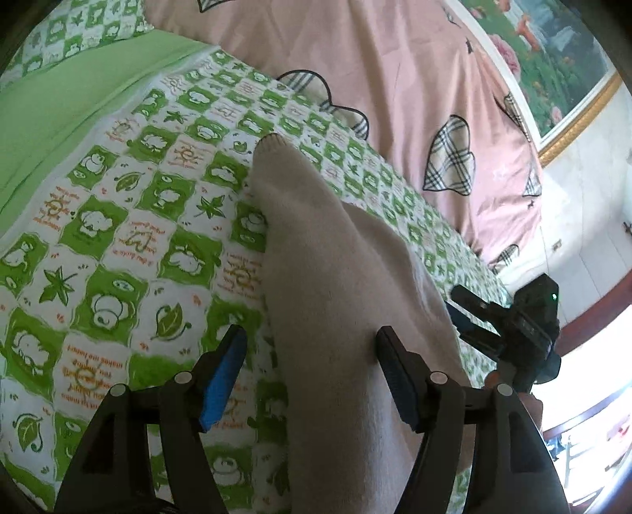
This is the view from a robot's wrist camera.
1. How much farther from the viewer is pixel (186, 352) than pixel (334, 422) (centimeters)?
2.3 cm
2. Could you tell me how far apart pixel (237, 127) and pixel (334, 422) really are (centimeters)?
28.5 cm
3. What's the camera's distance to pixel (145, 166) (centimeters)?
15.5 cm
